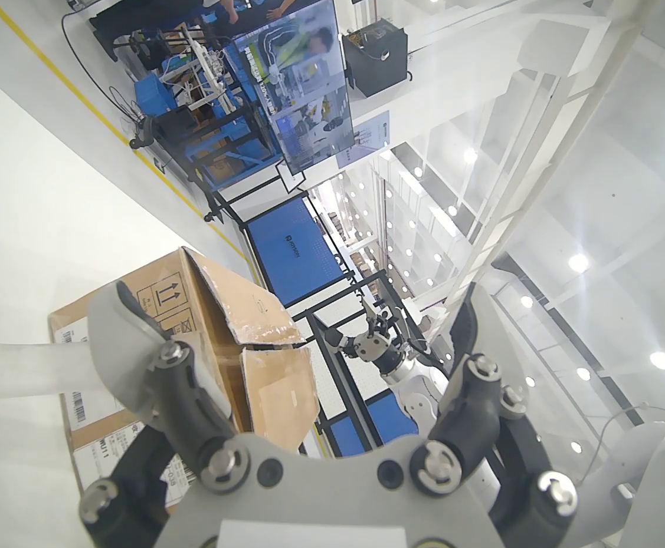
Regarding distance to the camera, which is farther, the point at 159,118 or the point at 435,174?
the point at 435,174

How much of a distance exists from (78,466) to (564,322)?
10885mm

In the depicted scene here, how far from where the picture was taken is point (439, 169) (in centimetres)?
765.5

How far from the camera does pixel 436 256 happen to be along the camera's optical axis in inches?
328.56

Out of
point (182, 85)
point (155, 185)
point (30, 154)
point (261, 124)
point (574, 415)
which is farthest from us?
point (574, 415)

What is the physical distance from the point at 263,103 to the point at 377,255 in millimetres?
6053

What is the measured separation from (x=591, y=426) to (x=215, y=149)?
11374 mm

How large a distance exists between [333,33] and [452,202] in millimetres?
6798

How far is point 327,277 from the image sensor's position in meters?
3.66

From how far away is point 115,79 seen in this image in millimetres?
2391

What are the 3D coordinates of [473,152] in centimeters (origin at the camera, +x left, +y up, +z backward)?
(-353.2, 303.5, -695.6)

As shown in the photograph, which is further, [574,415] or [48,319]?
[574,415]

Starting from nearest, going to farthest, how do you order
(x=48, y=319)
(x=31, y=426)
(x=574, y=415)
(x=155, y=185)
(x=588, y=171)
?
(x=31, y=426)
(x=48, y=319)
(x=155, y=185)
(x=588, y=171)
(x=574, y=415)

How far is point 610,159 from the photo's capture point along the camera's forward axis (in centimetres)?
571.0

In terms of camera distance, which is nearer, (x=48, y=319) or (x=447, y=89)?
(x=48, y=319)

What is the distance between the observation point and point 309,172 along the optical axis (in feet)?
12.80

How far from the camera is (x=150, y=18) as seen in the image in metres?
2.42

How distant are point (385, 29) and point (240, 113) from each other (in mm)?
2225

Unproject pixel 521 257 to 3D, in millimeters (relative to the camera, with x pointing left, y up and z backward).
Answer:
(-5845, 519, -8559)

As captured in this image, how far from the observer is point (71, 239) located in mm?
347

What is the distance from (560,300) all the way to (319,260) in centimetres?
826.6

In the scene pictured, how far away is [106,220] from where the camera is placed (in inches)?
17.09

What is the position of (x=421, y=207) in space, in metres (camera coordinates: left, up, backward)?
(-2.490, 1.882, -7.926)
